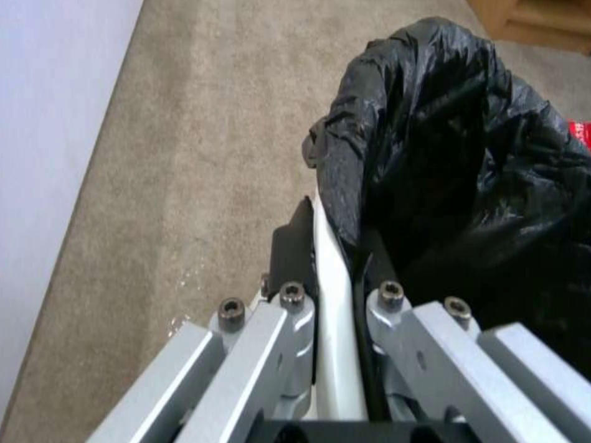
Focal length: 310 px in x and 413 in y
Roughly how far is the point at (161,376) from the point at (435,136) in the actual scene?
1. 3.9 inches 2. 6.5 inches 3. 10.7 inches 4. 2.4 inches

2

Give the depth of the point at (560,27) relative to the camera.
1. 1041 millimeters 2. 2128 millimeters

1

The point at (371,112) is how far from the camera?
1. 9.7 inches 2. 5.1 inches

2

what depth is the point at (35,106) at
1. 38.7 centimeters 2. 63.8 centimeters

1

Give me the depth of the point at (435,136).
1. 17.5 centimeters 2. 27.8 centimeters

1

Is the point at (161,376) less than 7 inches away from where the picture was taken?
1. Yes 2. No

1

